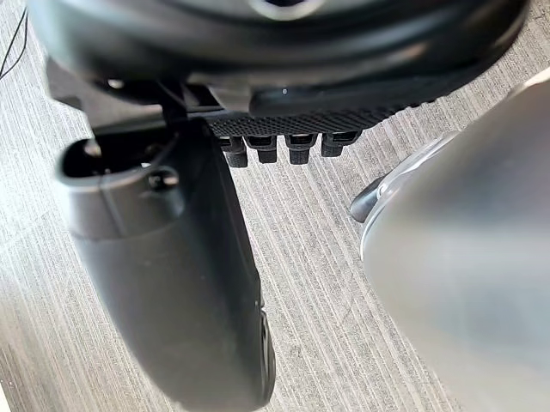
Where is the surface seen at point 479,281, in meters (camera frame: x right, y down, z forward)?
(0.112, 0.041, 0.147)

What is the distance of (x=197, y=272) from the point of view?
0.052 m

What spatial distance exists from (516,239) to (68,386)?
1.250m

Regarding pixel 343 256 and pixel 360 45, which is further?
pixel 343 256

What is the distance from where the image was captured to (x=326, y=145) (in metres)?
0.117

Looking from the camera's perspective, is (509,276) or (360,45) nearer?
(360,45)

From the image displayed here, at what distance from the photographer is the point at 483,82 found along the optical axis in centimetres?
53.1

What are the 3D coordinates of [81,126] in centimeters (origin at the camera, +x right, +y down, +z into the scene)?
(-62.0, -25.8, 80.6)

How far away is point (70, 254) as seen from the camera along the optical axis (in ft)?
2.717

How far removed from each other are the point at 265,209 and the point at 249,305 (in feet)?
1.939

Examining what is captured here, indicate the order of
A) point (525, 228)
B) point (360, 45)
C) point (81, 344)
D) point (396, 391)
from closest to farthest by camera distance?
point (360, 45)
point (525, 228)
point (396, 391)
point (81, 344)

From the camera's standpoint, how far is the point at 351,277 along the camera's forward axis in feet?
1.989

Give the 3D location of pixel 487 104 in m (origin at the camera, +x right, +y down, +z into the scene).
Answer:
(0.422, -0.215, 0.529)

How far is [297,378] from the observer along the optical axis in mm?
650

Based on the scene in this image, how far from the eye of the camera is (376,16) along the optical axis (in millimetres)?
40

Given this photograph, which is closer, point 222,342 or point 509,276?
point 222,342

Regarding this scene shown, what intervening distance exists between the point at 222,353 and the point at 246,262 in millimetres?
22

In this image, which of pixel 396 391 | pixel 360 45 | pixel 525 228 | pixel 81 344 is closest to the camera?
pixel 360 45

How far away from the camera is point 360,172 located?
0.592 metres

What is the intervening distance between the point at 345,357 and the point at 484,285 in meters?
0.565

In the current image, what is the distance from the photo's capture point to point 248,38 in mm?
41

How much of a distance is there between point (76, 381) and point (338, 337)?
878mm

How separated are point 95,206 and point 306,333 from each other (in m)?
0.678
